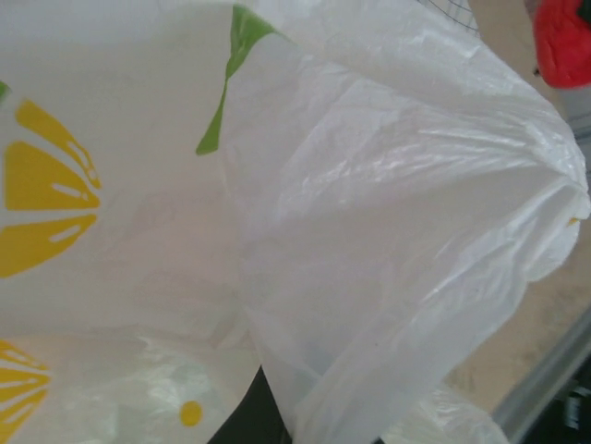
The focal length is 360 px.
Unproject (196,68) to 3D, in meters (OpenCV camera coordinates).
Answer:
(-0.081, -0.127, 0.302)

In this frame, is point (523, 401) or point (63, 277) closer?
point (63, 277)

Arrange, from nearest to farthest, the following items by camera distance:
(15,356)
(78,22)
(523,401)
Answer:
(15,356) → (78,22) → (523,401)

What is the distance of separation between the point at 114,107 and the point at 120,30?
0.202 ft

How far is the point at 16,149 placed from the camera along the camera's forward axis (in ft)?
0.789

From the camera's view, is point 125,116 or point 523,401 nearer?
point 125,116

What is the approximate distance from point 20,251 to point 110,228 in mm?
55

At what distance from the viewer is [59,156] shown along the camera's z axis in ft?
0.825

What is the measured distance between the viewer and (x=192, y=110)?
0.974 feet

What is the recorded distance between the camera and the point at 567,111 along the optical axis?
0.580m

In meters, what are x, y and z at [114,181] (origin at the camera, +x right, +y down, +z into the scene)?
(-0.132, -0.028, 0.268)

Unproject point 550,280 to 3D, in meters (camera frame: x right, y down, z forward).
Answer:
(0.344, 0.081, 0.473)

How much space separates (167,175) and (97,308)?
109mm

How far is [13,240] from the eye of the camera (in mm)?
234

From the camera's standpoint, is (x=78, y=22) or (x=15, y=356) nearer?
(x=15, y=356)

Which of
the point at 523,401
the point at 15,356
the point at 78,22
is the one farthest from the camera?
the point at 523,401

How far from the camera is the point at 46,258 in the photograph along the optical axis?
24.0 centimetres

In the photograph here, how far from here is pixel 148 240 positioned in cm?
27.1

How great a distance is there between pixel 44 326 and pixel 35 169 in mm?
105

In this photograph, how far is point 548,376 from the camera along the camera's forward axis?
1.464 ft

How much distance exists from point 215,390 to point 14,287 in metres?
0.152

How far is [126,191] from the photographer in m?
0.270

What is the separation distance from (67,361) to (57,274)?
0.058 metres
